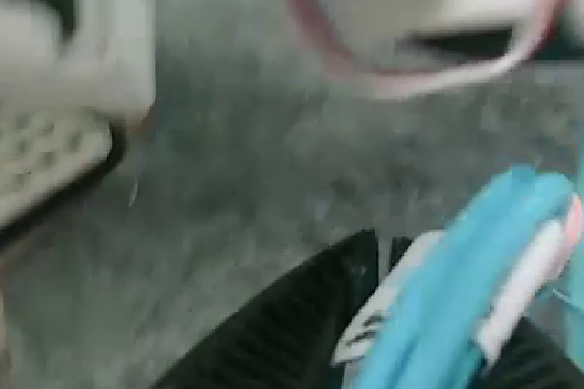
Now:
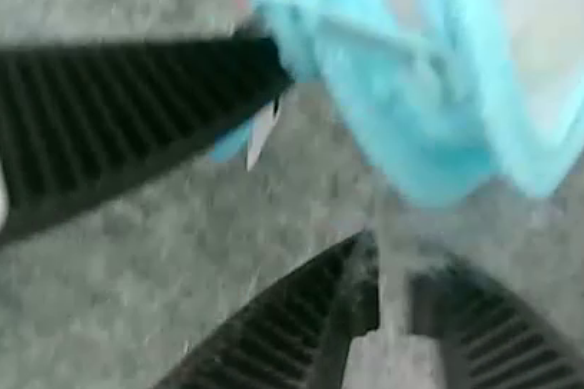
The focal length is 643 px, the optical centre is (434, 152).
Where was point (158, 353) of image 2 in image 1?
hidden
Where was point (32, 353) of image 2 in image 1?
[224, 280]
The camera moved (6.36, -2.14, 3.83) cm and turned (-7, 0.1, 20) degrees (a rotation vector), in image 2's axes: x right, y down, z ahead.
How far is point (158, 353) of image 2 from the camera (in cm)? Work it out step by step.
Match in image 1: hidden, so can't triangulate
Depth by eye ~ 20.8 cm
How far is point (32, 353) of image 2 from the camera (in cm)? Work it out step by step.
Match in image 1: (224, 280)
Lens distortion: small
Corrected for the turn = (224, 280) rotated by (7, -0.1, -20) degrees = (269, 264)
Disparity in x = 269 - 32 = 237 px
Pixels from centre = 269 - 434 = -165 px
Depth = (focal length * move right - pixels from centre * move ahead) / disparity = (643 * 6.36 - (-165) * 3.83) / 237 = (4089.48 - (-631.95)) / 237 = 4721.43 / 237 = 19.9 cm
